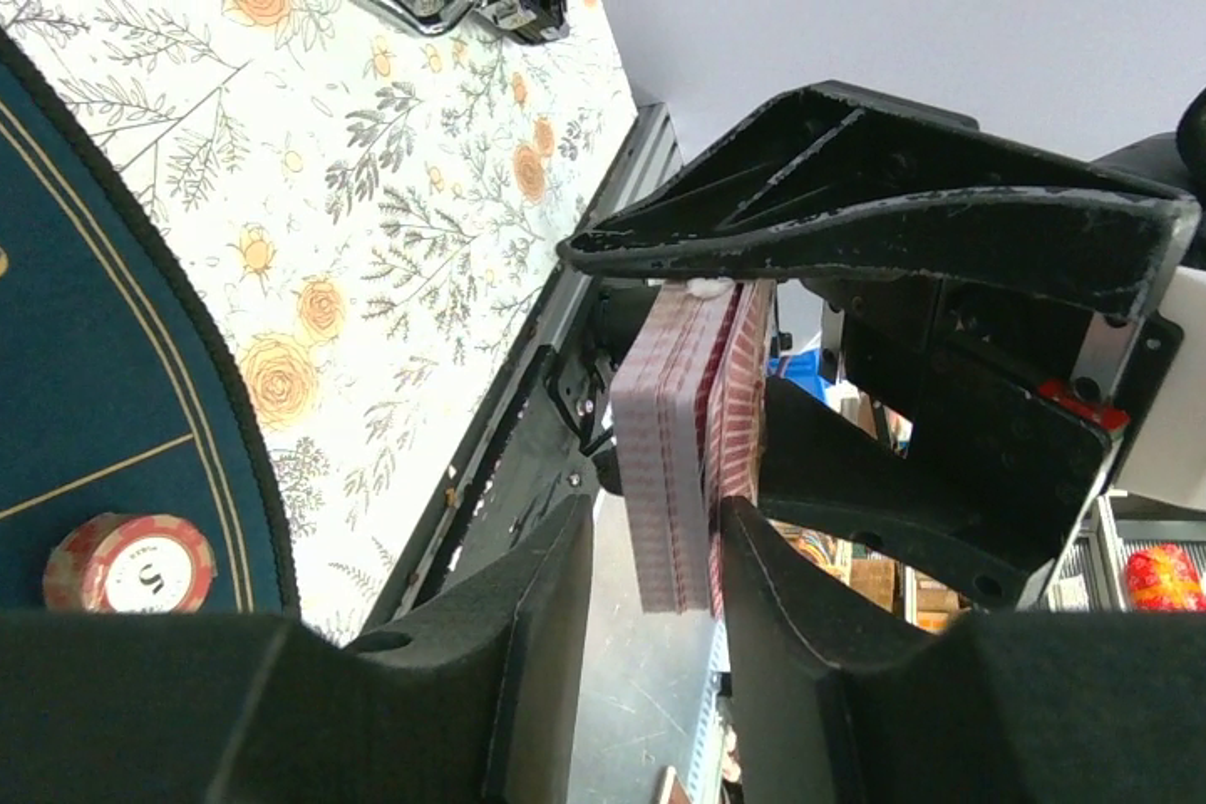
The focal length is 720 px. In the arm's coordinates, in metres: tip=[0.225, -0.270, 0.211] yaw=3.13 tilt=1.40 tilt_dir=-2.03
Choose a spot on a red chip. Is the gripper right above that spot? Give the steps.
Red chip: at (129, 565)
Where the gripper would land: (64, 520)
Gap right in the picture ≈ 0.012 m
Gap up in the picture ≈ -0.014 m
Picture right, in the arm's axes = (cos(yaw), sin(yaw)) = (cos(3.13), sin(3.13)) = (-1.000, 0.012)
Picture up, in the arm's axes = (-sin(yaw), cos(yaw)) = (-0.012, -1.000)
Move = gap right · picture right + gap up · picture up = 0.012 · (-1.000, 0.012) + (-0.014) · (-0.012, -1.000) = (-0.012, 0.014) m
Target = tip + move = (0.225, -0.270) + (-0.012, 0.014) = (0.213, -0.256) m
Distance to move = √((-0.012)² + 0.014²) = 0.018 m
Lined up (within 0.02 m)? 0.018 < 0.02, so yes
